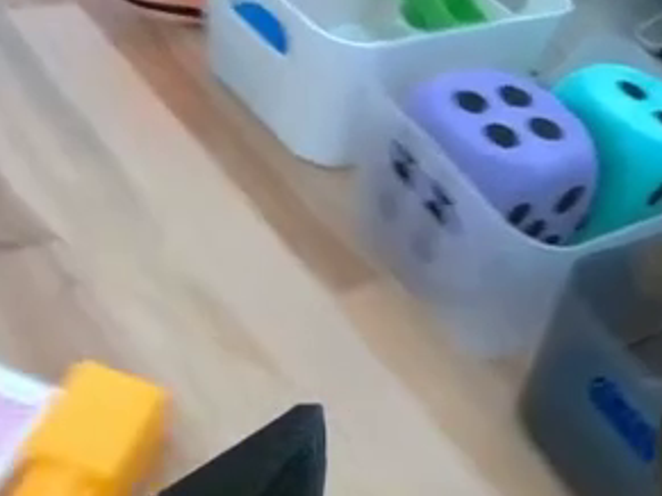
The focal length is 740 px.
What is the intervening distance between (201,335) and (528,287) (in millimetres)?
140

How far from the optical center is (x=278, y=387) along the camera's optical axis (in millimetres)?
310

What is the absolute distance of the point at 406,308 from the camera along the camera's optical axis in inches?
14.05

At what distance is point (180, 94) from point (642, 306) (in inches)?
11.03

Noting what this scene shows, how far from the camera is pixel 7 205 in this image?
1.164ft

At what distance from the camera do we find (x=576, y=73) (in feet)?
1.26

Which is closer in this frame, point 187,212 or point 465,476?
point 465,476

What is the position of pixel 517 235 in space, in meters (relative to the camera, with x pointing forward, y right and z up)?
(0.281, 0.073, 0.005)

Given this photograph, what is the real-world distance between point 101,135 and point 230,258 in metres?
0.10

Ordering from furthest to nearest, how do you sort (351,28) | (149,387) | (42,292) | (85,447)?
(351,28) → (42,292) → (149,387) → (85,447)

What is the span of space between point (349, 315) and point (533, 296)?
0.09 metres

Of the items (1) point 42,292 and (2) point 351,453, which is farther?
(1) point 42,292

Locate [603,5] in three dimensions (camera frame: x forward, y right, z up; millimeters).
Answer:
(2976, 1113, 984)

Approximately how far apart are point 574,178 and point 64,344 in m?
0.23

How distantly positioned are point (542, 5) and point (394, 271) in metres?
0.21

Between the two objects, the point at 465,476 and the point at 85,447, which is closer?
the point at 85,447

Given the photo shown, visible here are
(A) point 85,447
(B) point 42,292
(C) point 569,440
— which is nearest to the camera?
(A) point 85,447

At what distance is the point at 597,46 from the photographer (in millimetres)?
424

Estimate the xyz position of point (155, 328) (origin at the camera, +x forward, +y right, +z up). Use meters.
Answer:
(0.320, -0.072, -0.034)

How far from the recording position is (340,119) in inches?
15.53

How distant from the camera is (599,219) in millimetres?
367

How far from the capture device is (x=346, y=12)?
52.2cm

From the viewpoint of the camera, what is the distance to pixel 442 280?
338 millimetres
